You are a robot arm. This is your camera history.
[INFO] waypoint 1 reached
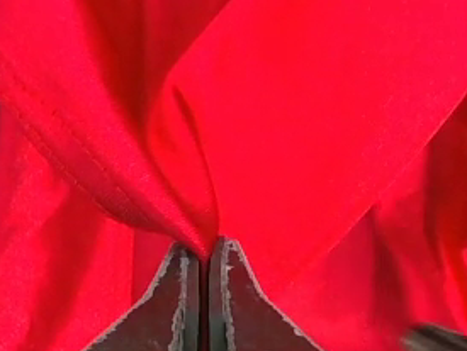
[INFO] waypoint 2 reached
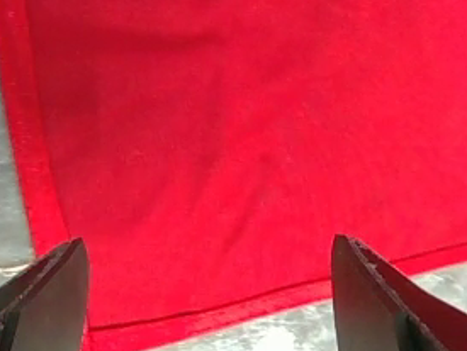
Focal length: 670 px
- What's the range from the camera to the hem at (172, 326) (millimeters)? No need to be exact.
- About 201 millimetres
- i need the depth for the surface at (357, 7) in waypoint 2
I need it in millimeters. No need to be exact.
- About 187 millimetres
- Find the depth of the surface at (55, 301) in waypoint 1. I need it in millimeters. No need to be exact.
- About 235 millimetres
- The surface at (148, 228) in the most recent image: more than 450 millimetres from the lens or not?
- No
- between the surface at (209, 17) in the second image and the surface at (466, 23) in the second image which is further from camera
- The surface at (466, 23) in the second image
